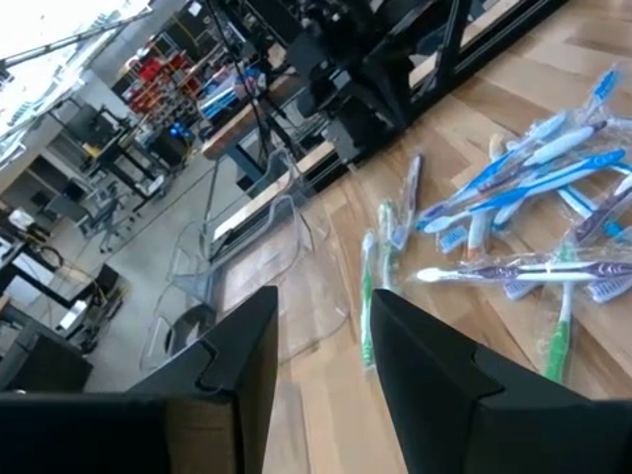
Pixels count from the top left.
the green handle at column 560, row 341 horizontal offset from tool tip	19 cm right.
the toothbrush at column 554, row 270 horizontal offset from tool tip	19 cm right.
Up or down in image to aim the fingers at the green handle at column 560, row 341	Down.
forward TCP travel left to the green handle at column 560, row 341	17 cm.
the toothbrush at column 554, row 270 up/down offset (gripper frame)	8 cm down.
